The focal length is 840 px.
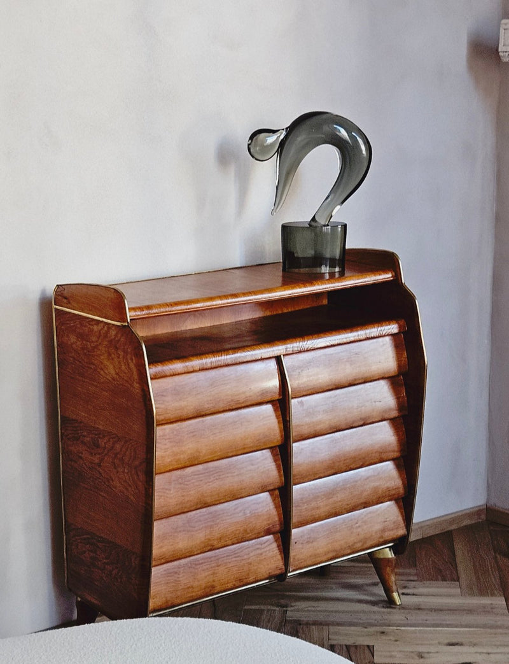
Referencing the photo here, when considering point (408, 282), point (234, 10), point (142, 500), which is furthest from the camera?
point (408, 282)

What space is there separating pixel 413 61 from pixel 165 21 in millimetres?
869

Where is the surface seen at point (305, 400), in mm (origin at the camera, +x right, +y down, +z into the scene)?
(128, 172, 2131)

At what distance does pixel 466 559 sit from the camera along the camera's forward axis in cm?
276

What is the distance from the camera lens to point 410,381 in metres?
2.35

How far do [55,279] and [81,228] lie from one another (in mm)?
149

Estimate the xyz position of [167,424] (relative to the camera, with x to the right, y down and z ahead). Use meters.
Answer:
(-0.20, 0.21, 1.89)

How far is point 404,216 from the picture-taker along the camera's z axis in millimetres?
2742

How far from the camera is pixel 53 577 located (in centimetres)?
226

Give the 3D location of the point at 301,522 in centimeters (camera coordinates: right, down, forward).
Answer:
(12, 49, 218)

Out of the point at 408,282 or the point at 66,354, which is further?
the point at 408,282

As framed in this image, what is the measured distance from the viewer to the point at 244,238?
96.2 inches

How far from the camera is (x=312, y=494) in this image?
219 centimetres

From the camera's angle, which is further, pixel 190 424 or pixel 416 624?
pixel 416 624

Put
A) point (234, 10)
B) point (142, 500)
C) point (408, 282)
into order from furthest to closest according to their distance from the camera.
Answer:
point (408, 282) → point (234, 10) → point (142, 500)

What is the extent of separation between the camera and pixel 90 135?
2121 mm

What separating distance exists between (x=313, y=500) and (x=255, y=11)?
1.35m

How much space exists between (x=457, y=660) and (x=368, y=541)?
38 centimetres

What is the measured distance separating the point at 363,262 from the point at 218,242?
16.4 inches

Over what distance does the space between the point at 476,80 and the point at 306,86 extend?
672 millimetres

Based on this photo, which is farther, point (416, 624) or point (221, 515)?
point (416, 624)

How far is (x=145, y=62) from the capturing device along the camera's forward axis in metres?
2.17

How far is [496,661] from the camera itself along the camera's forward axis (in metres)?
2.20
